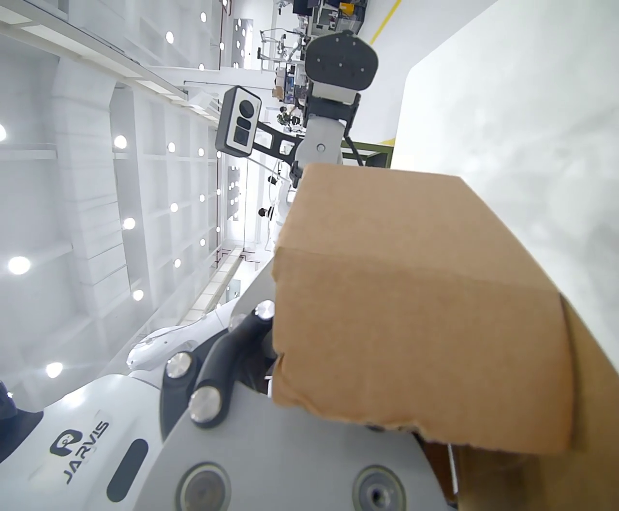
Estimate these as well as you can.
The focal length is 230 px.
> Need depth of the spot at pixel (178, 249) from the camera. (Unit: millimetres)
roughly 6126 mm
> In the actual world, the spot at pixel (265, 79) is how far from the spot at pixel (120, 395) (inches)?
roughly 264.7 in
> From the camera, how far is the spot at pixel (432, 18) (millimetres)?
roughly 1370 mm
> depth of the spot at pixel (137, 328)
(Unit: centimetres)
roughly 495.7 cm
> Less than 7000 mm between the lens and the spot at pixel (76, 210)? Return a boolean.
true
